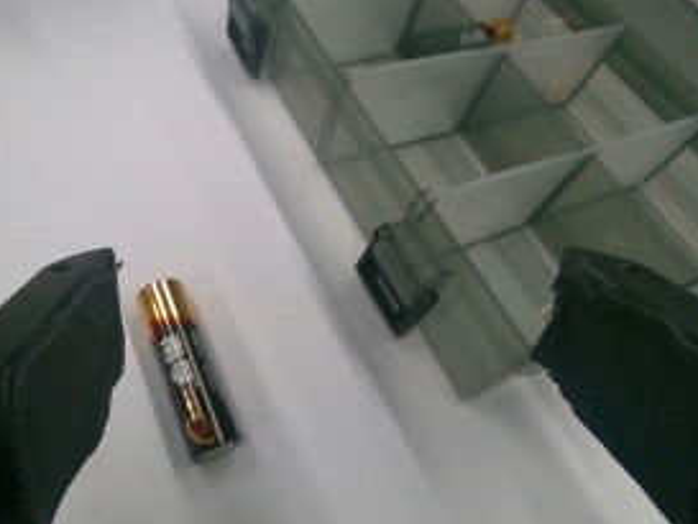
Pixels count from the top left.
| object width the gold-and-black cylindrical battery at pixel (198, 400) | 12 mm |
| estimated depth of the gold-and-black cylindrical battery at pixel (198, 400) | 142 mm |
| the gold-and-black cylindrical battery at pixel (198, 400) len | 51 mm |
